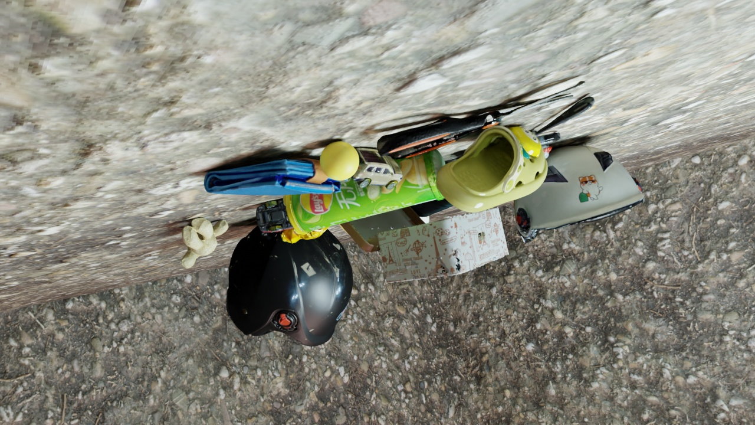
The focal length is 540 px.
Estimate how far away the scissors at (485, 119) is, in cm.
58.4
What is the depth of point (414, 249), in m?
0.773
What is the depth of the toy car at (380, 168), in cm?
64.0
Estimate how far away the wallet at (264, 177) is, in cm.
59.3
